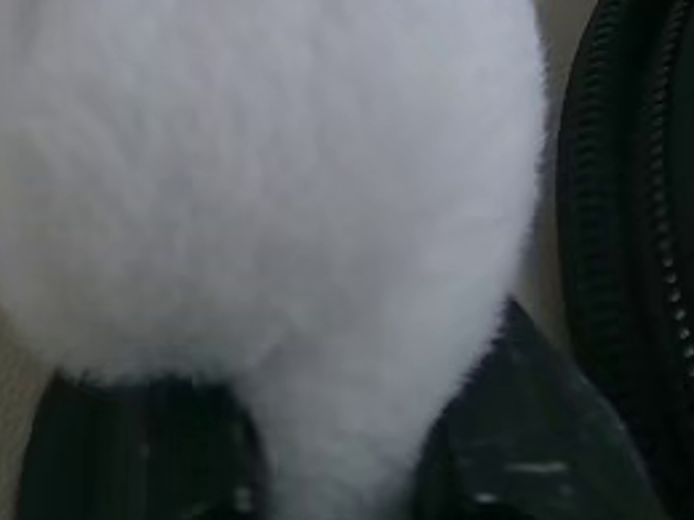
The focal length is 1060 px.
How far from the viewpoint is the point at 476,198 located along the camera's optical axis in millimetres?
63

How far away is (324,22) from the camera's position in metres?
0.057

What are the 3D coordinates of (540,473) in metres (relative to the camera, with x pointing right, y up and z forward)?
(0.011, -0.012, 0.063)

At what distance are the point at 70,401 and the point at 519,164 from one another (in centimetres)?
3.1

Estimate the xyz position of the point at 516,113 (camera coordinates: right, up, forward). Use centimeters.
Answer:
(1.0, 0.9, 6.5)

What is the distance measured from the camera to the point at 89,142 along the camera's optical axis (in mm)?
56

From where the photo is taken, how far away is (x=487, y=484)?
2.38 inches

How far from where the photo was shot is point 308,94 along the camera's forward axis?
5.7cm

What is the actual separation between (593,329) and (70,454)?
0.220ft

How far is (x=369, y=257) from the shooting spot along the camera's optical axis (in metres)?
0.059

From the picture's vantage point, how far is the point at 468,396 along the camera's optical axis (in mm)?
66

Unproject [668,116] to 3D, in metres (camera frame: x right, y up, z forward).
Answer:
(0.034, 0.016, 0.115)

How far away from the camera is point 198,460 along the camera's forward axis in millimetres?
60

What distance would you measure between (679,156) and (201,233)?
0.231 ft

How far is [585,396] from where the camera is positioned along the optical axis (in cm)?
7.1
